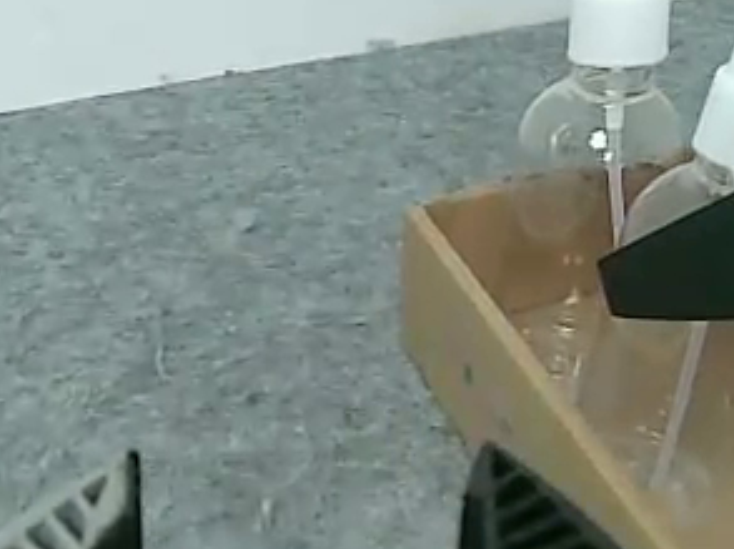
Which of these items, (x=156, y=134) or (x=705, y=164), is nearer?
(x=705, y=164)

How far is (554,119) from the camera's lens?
0.877 ft

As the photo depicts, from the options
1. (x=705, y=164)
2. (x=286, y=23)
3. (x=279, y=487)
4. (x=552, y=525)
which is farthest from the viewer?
(x=286, y=23)

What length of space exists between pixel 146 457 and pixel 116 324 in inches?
2.01

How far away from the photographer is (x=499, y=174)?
0.38m

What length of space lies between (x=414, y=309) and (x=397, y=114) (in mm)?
122

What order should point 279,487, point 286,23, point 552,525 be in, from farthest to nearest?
1. point 286,23
2. point 279,487
3. point 552,525

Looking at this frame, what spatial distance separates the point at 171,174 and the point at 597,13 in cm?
17.3

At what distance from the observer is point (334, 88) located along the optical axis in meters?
0.42

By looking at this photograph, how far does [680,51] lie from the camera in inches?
18.06

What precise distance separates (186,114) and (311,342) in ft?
0.42

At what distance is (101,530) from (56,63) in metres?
0.35

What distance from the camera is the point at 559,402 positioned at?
238mm

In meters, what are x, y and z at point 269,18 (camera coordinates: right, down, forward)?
(-0.039, -0.101, 0.449)

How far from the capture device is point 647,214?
24.6 centimetres

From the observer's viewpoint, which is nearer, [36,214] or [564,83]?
[564,83]

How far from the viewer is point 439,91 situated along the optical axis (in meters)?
0.42

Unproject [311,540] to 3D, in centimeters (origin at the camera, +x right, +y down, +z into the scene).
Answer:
(-1.3, 6.3, 26.5)

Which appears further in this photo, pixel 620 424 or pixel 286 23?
pixel 286 23

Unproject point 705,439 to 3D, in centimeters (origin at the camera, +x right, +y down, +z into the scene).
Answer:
(8.1, 4.0, 28.1)

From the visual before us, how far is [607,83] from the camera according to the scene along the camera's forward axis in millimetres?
254

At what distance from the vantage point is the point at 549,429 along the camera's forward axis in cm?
23.9

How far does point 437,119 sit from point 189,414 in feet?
0.52
